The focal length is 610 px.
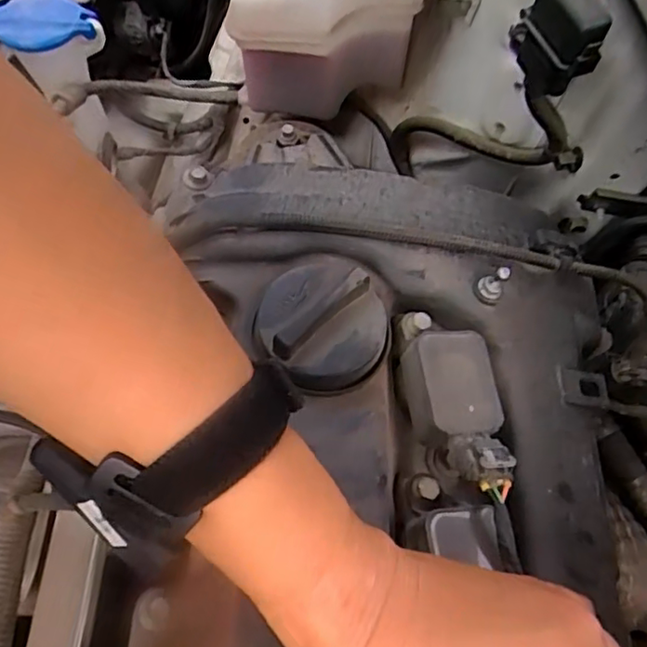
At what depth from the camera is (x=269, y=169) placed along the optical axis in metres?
0.358

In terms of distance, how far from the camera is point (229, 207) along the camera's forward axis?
0.340 meters

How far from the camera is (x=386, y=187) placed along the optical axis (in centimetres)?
35.6

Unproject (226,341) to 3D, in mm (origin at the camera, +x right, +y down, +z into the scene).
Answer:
(-34, 6, 210)

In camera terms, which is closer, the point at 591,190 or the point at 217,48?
the point at 591,190

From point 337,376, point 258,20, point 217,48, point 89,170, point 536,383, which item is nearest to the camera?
point 89,170

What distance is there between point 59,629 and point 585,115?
0.452 metres

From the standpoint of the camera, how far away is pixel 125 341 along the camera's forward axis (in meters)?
0.183

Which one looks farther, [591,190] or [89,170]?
[591,190]

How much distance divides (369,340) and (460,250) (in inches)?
3.27

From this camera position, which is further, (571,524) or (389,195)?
(389,195)

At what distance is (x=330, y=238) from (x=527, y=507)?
16.9 cm

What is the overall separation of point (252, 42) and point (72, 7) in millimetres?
143

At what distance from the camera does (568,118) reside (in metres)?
0.449

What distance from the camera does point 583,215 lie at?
497mm

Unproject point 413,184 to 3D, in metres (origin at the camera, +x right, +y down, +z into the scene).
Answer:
(0.054, -0.084, 0.365)

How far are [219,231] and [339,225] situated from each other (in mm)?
65

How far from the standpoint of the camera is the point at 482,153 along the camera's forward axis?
0.505 m

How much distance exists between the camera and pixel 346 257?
33.2 centimetres

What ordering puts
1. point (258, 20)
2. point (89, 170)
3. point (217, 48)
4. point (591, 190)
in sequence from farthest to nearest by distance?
point (217, 48) > point (591, 190) > point (258, 20) > point (89, 170)

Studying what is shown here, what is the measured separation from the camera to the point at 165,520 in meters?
0.194

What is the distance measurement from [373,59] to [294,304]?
0.290 meters

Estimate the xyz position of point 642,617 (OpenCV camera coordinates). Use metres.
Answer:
(0.220, 0.203, 0.419)
